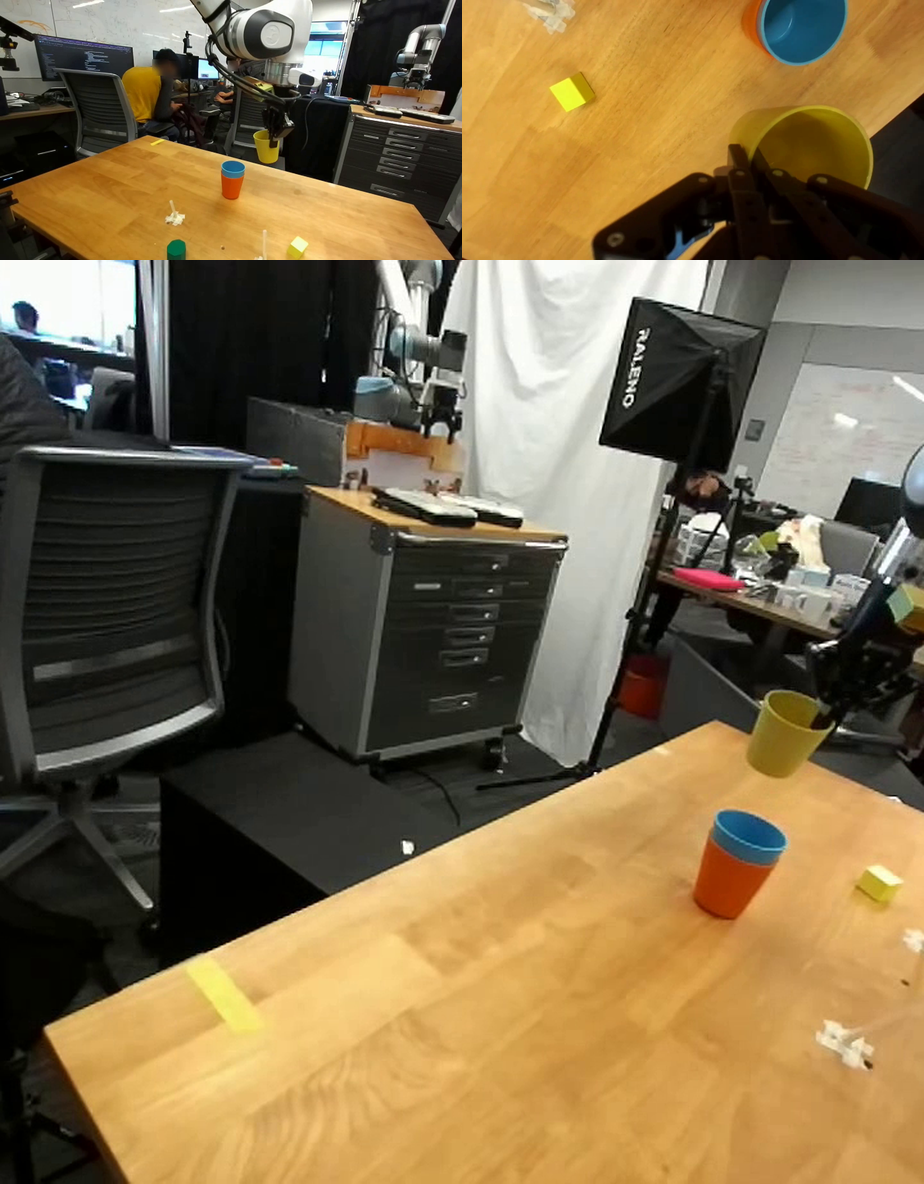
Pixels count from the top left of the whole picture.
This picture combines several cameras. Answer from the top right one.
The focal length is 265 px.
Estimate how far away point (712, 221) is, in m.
0.12
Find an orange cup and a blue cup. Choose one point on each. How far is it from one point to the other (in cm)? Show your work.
Orange cup: at (751, 25), depth ~ 27.0 cm
Blue cup: at (799, 32), depth ~ 29.8 cm
Offset in the image plane ~ 6.0 cm
Depth offset = 29.8 - 27.0 = 2.8 cm
Total distance = sqrt(offset in the image plane**2 + depth offset**2) = sqrt(6.0**2 + 2.8**2) = 6.6 cm
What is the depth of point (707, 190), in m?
0.12
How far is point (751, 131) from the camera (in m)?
0.17
